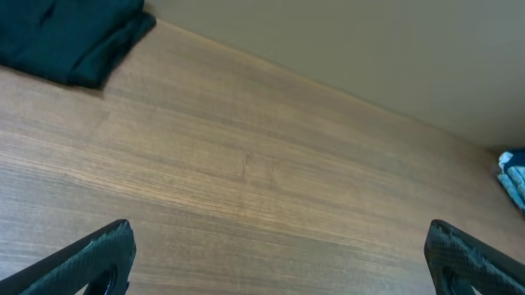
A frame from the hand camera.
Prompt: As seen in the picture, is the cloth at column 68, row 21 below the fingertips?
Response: No.

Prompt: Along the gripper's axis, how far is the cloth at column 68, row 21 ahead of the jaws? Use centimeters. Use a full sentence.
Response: Counting only the direction the gripper points, the cloth at column 68, row 21 is ahead of the jaw tips by 32.6 centimeters.

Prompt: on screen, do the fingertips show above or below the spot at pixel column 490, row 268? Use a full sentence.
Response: In the picture, the fingertips are above the spot at pixel column 490, row 268.

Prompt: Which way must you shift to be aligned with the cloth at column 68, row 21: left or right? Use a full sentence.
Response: To reach the cloth at column 68, row 21, the hand has to go left.

